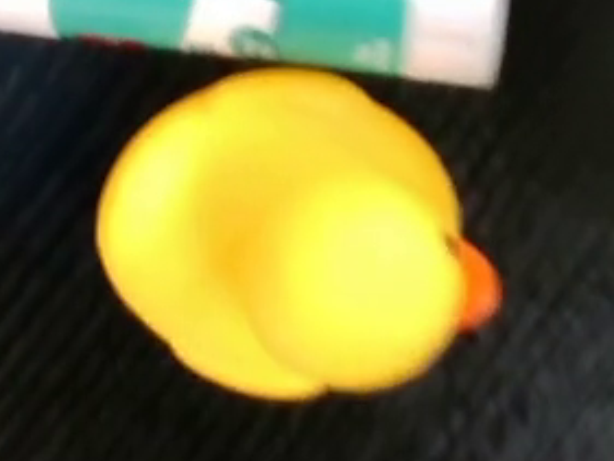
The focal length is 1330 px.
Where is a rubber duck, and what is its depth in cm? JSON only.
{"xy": [276, 232], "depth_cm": 16.9}
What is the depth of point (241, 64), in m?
0.201
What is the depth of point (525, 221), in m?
0.207
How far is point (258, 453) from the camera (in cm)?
20.7
